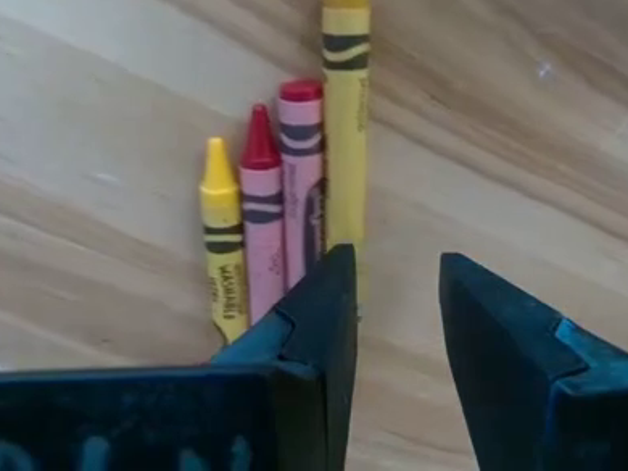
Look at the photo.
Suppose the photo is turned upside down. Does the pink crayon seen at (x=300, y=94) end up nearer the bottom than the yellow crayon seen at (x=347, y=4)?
no

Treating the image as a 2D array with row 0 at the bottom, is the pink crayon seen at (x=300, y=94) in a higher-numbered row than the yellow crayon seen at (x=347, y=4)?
no

